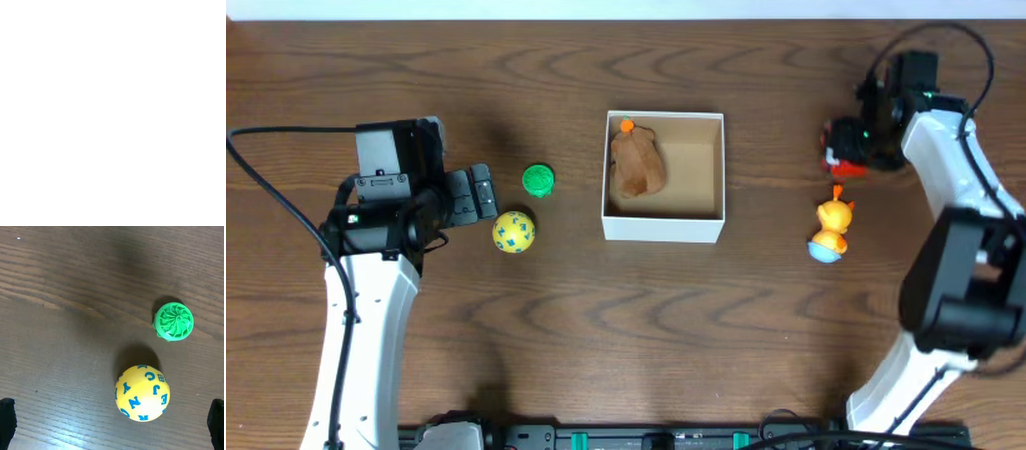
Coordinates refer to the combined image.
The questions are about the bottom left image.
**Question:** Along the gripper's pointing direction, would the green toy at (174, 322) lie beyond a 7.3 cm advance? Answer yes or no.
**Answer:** yes

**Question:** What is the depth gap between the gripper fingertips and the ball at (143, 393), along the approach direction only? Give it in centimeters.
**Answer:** 9.8 cm

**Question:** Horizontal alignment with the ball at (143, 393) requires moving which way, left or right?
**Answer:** right

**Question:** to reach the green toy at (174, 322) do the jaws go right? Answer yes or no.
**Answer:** yes

